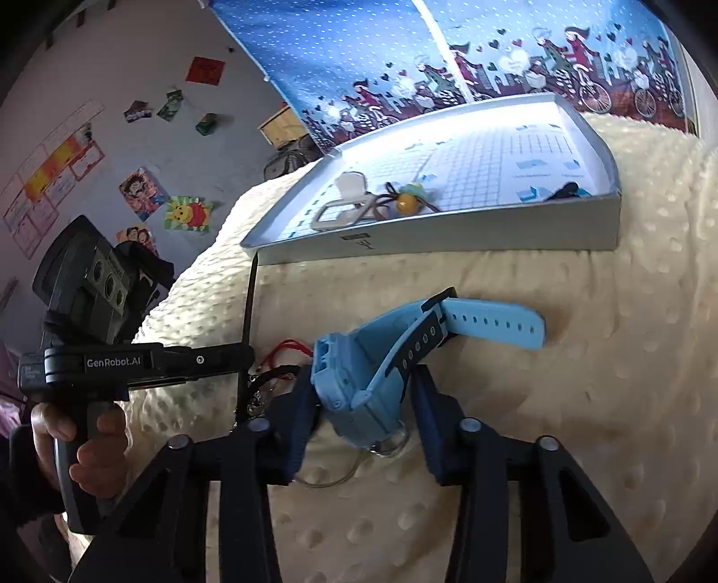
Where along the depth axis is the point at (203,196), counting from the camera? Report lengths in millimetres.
The camera is 1830 mm from the point at (203,196).

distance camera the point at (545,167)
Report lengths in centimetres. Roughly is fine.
Maybe 16 cm.

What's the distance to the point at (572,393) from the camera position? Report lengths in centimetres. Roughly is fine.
Maybe 8 cm.

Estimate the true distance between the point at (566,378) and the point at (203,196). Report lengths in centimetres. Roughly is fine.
Close to 237 cm.

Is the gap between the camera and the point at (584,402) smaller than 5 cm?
no

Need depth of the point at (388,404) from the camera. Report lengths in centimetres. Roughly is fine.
9 cm or so.

